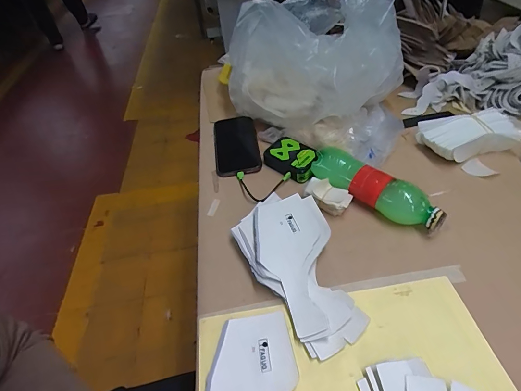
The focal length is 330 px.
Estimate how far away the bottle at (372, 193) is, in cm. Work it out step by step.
Edges: (315, 160), (442, 223)
Actual size ≈ 21.2 cm
Size in pixels = √((442 - 315)² + (223 - 160)²) = 142 px
Distance from the camera = focal length · actual size / size in pixels = 330 · 21.2 / 142 = 49.3 cm
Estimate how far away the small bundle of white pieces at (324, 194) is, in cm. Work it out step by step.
Edges: (306, 183), (347, 207)
Actual size ≈ 7.3 cm
Size in pixels = √((347 - 306)² + (207 - 183)²) = 48 px
Distance from the camera = focal length · actual size / size in pixels = 330 · 7.3 / 48 = 50.2 cm
